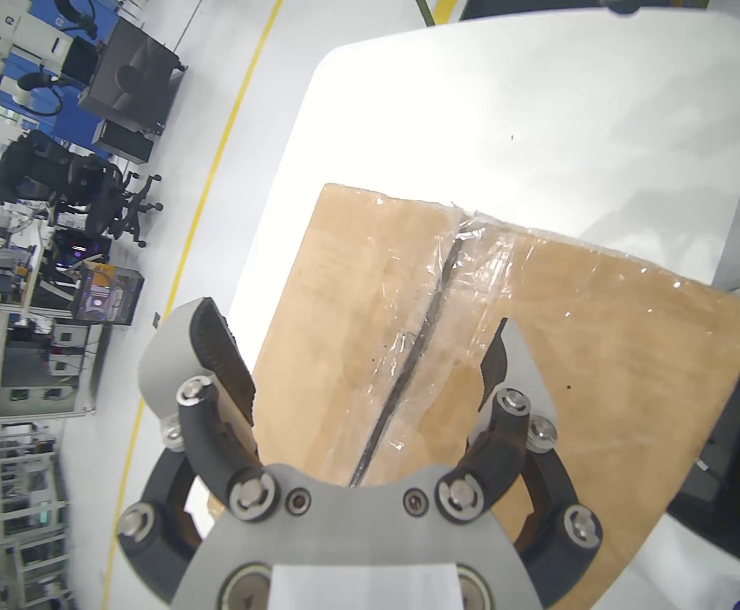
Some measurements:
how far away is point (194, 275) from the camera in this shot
1.88 metres
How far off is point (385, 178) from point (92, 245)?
4.10 metres
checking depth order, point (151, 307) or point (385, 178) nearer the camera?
point (385, 178)
